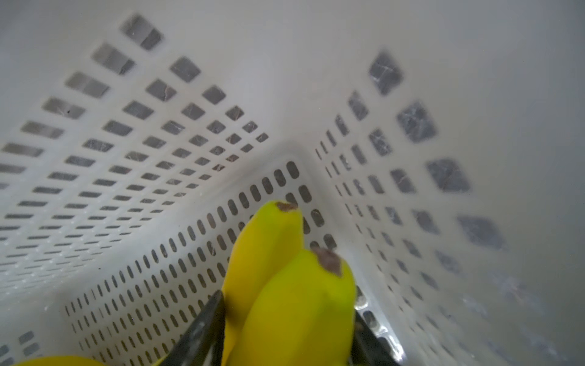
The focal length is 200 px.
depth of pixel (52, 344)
19 cm

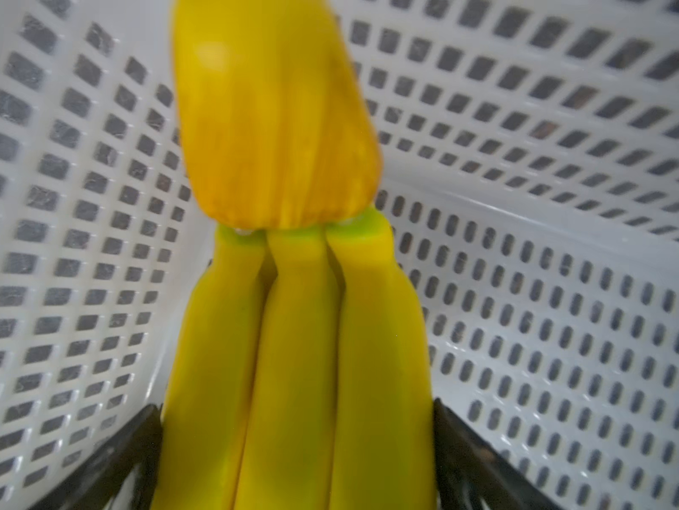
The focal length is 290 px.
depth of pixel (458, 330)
15 cm

